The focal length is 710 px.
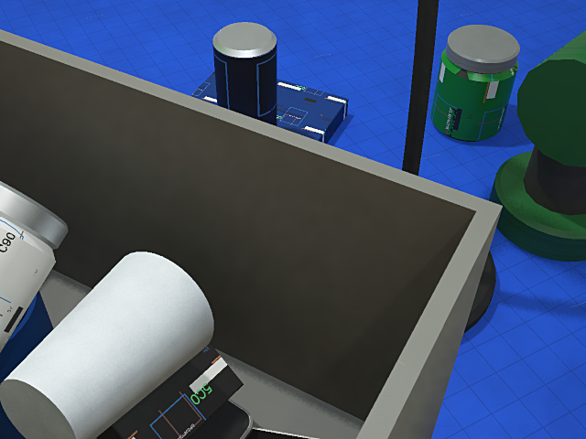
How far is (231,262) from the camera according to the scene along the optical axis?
0.444 metres

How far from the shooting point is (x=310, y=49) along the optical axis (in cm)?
82.3

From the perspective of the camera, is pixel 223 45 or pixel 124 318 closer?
pixel 124 318

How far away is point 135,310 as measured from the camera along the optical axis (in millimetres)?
364

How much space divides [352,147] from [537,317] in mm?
244

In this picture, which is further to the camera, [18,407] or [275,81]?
[275,81]

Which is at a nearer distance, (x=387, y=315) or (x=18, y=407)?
(x=18, y=407)

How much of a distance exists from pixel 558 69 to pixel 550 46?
0.369 metres

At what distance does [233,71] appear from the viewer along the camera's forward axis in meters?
0.582

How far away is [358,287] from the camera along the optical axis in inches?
15.61

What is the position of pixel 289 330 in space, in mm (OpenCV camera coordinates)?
(-2, 72, 459)

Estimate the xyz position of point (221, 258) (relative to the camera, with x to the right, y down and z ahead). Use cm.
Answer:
(-4.5, 2.4, 44.6)

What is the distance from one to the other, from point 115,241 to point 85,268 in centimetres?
6.4

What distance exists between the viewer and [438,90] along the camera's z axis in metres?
0.692

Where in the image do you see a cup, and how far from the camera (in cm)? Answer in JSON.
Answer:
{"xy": [109, 351], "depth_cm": 34.6}

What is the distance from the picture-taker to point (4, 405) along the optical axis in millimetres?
349

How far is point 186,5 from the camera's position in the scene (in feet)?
2.931

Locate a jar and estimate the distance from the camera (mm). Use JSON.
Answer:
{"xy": [474, 82], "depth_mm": 652}

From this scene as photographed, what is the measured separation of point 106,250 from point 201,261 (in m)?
0.093
